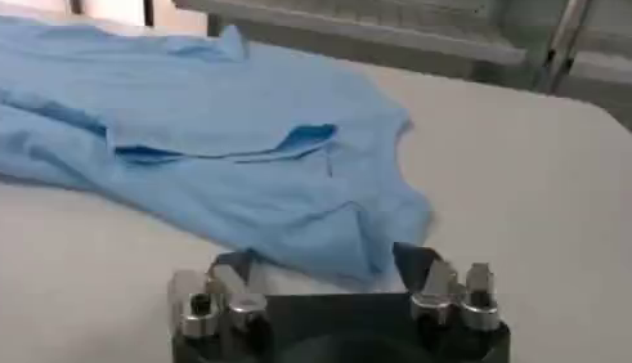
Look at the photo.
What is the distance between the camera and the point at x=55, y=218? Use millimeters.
243 mm
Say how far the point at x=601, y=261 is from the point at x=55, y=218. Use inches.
13.2 in
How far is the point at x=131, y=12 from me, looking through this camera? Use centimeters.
173.0 cm
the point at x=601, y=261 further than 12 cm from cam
yes
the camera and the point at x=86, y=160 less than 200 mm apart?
no
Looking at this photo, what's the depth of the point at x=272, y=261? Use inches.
9.4 in
